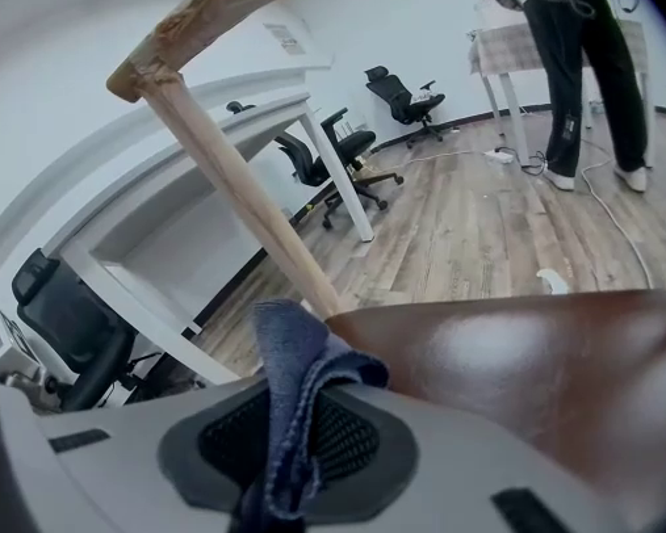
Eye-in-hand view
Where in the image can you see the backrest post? (239,183)
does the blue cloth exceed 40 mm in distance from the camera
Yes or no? Yes
